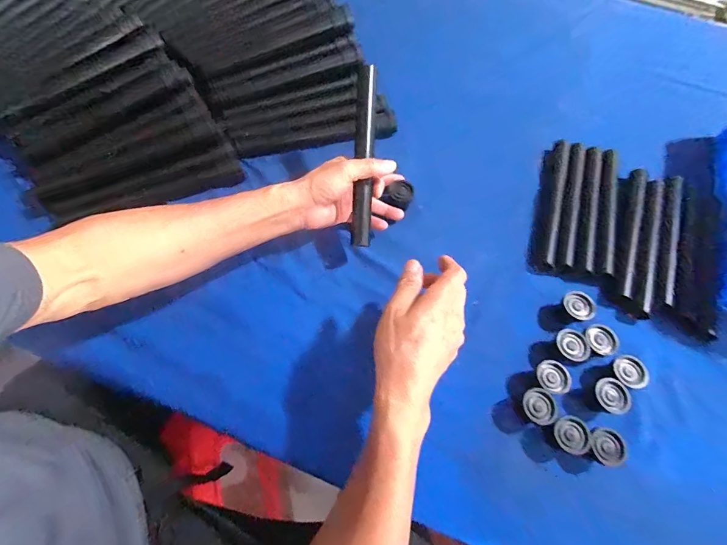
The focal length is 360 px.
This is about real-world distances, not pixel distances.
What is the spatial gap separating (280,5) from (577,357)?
672 millimetres

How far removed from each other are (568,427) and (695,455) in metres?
0.143

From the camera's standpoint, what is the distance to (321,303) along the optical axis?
465 mm

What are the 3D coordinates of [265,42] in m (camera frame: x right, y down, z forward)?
(-0.156, -0.366, 0.577)

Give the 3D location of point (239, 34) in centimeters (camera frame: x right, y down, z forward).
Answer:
(-19.8, -38.1, 58.1)

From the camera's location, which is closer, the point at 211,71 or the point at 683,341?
the point at 683,341

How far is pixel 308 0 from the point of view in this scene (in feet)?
1.914

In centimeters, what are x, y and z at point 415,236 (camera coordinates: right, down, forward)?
(7.2, -5.1, 50.7)

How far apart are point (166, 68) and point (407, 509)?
0.650 metres

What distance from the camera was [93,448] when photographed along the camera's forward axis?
15.79 inches

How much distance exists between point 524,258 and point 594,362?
14.7cm

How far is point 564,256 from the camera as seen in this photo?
1.543 feet

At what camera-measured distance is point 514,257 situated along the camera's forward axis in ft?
1.583

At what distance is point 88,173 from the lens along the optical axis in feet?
1.610

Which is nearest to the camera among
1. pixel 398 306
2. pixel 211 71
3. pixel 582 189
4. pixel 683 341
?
pixel 398 306

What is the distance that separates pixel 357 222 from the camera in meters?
0.446

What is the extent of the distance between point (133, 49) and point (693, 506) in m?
0.897

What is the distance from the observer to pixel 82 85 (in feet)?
1.756

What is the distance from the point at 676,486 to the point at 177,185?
69.6cm

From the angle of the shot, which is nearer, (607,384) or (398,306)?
(398,306)

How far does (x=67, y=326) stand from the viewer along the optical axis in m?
0.410

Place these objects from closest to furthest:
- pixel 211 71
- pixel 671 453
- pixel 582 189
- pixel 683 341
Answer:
pixel 671 453
pixel 683 341
pixel 582 189
pixel 211 71

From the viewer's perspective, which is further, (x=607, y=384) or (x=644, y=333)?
(x=644, y=333)
